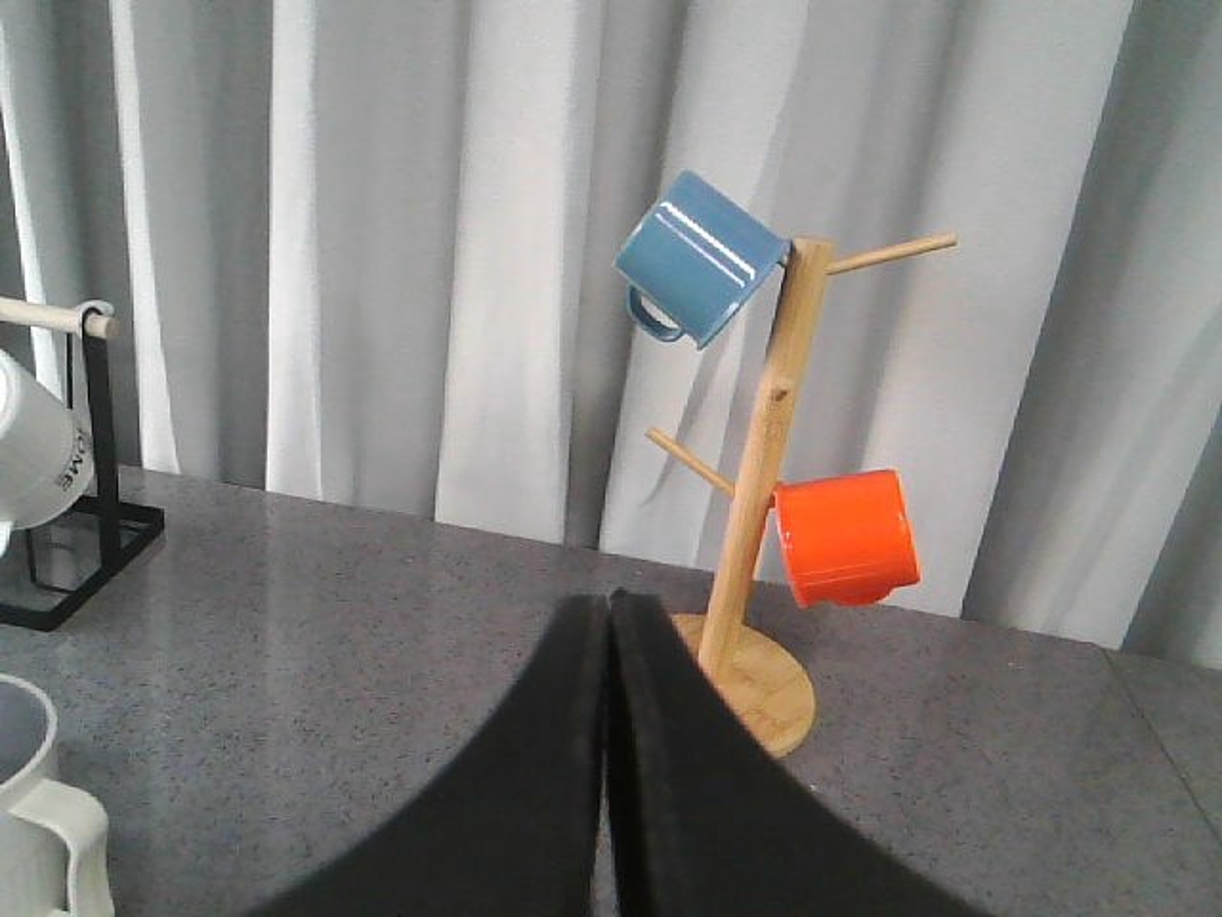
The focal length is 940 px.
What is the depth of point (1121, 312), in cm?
61.8
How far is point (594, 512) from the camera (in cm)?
74.6
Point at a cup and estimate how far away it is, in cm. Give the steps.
Location: (697, 253)
Endpoints: (638, 223), (739, 304)
Span in the image = √((739 − 638)² + (304 − 223)²) = 129 px
Physical span ≈ 6.6 cm
Distance from the camera = focal length × physical span / span in the image = 940 × 6.6 / 129 = 48.1 cm
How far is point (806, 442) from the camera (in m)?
0.702
